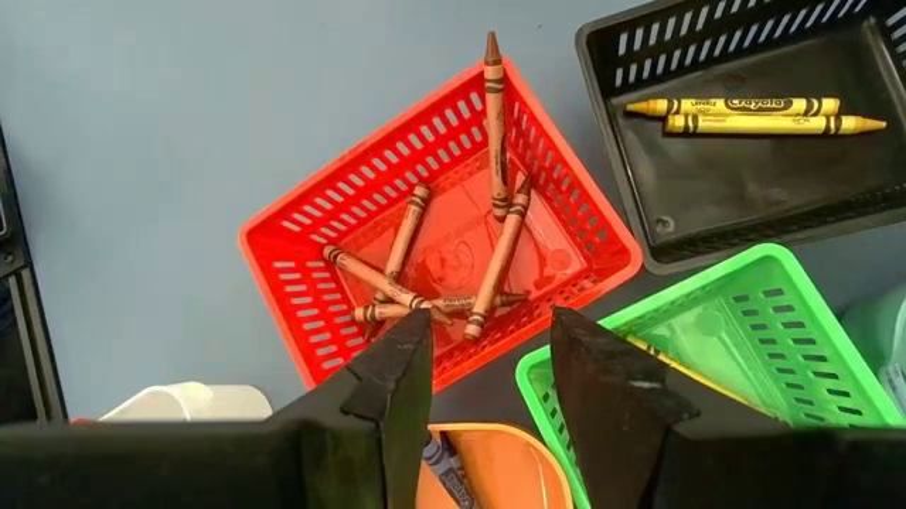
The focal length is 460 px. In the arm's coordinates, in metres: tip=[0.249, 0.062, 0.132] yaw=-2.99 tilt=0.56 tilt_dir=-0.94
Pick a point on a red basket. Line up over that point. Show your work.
Red basket: at (576, 259)
Where the gripper would land: (529, 324)
Gap right in the picture ≈ 0.018 m
Gap up in the picture ≈ 0.033 m
Picture right, in the arm's axes = (cos(yaw), sin(yaw)) = (cos(-2.99), sin(-2.99)) = (-0.989, -0.151)
Picture up, in the arm's axes = (-sin(yaw), cos(yaw)) = (0.151, -0.989)
Move = gap right × picture right + gap up × picture up = 0.018 × (-0.989, -0.151) + 0.033 × (0.151, -0.989) = (-0.013, -0.035) m
New position = tip + move = (0.249, 0.062) + (-0.013, -0.035) = (0.236, 0.027) m
Length of the move = √((-0.013)² + (-0.035)²) = 0.037 m
Lined up before moving (within 0.02 m)? 0.037 ≥ 0.02, so no
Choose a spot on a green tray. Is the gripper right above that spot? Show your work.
Green tray: at (743, 323)
Where the gripper would land: (529, 324)
Gap right in the picture ≈ 0.092 m
Gap up in the picture ≈ 0.001 m
Picture right, in the arm's axes = (cos(yaw), sin(yaw)) = (cos(-2.99), sin(-2.99)) = (-0.989, -0.151)
Picture up, in the arm's axes = (-sin(yaw), cos(yaw)) = (0.151, -0.989)
Move = gap right × picture right + gap up × picture up = 0.092 × (-0.989, -0.151) + 0.001 × (0.151, -0.989) = (-0.091, -0.015) m
New position = tip + move = (0.249, 0.062) + (-0.091, -0.015) = (0.158, 0.047) m
Length of the move = √((-0.091)² + (-0.015)²) = 0.092 m
Lined up (within 0.02 m)? 0.092 ≥ 0.02, so no
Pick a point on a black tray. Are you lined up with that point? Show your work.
Black tray: at (722, 192)
Where the gripper would land: (529, 324)
Gap right in the picture ≈ 0.089 m
Gap up in the picture ≈ 0.063 m
Picture right, in the arm's axes = (cos(yaw), sin(yaw)) = (cos(-2.99), sin(-2.99)) = (-0.989, -0.151)
Picture up, in the arm's axes = (-sin(yaw), cos(yaw)) = (0.151, -0.989)
Move = gap right × picture right + gap up × picture up = 0.089 × (-0.989, -0.151) + 0.063 × (0.151, -0.989) = (-0.079, -0.076) m
New position = tip + move = (0.249, 0.062) + (-0.079, -0.076) = (0.170, -0.014) m
Length of the move = √((-0.079)² + (-0.076)²) = 0.110 m
Lined up (within 0.02 m)? 0.110 ≥ 0.02, so no
